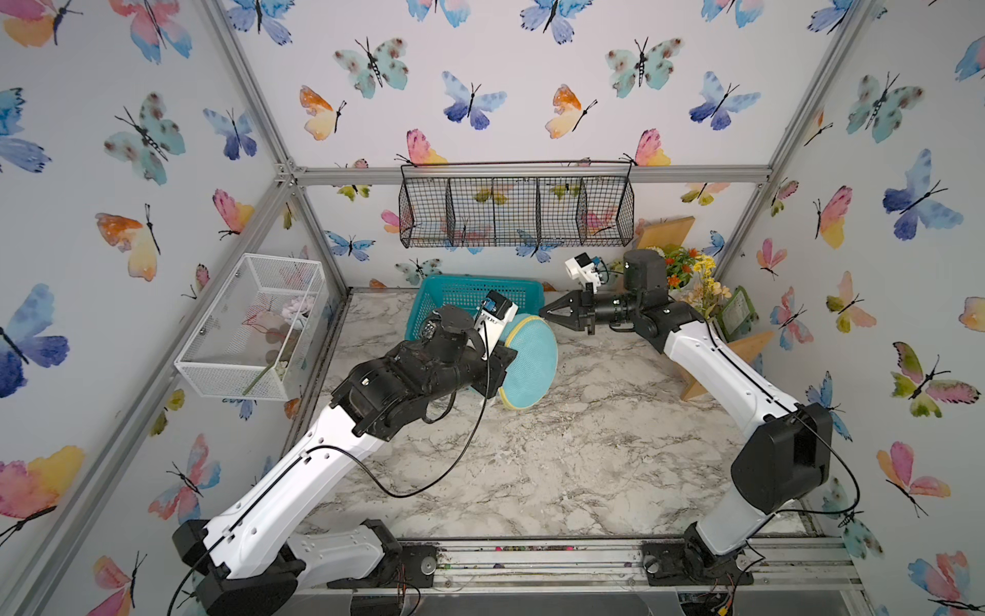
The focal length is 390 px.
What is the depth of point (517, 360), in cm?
64.2
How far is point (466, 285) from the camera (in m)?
1.244
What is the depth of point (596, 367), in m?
1.055
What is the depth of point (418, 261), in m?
1.188
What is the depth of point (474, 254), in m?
1.166
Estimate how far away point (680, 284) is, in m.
0.980
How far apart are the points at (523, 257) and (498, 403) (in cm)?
45.4
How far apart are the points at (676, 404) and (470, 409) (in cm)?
52.1
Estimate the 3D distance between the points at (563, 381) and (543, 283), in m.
0.350
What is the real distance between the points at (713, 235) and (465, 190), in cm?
72.0
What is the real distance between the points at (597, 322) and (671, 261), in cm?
41.8
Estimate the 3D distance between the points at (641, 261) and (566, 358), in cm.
49.1
